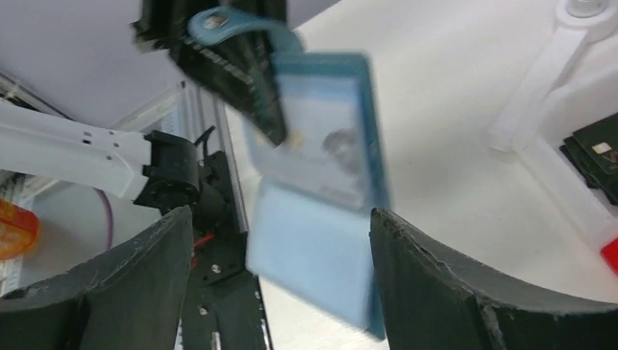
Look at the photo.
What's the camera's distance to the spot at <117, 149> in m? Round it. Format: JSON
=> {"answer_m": 0.42}
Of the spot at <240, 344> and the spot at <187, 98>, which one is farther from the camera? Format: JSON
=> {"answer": "spot at <187, 98>"}
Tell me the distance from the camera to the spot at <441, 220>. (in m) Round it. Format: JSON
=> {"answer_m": 0.43}
